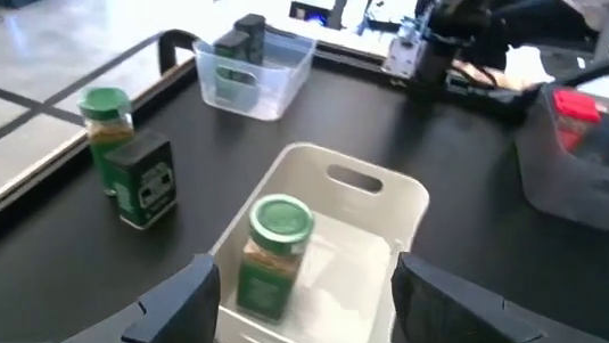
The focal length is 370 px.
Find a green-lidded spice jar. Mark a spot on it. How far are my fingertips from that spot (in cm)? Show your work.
Where the fingertips would meet: at (305, 273), depth ≈ 11.0 cm
Green-lidded spice jar: at (281, 217), depth ≈ 25.3 cm
Ahead = object depth − fingertip depth = 25.3 − 11.0 = 14.3 cm
Right of the fingertips ≈ -0.3 cm
Down from the fingertips ≈ -1.4 cm
Total distance = √(ahead² + right² + down²) = √(14.3² + (-0.3)² + (-1.4)²) = 14.4 cm
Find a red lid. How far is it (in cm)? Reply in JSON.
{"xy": [575, 104], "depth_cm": 47.3}
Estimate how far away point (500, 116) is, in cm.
60.9
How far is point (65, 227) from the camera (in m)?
0.371
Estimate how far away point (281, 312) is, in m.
0.297
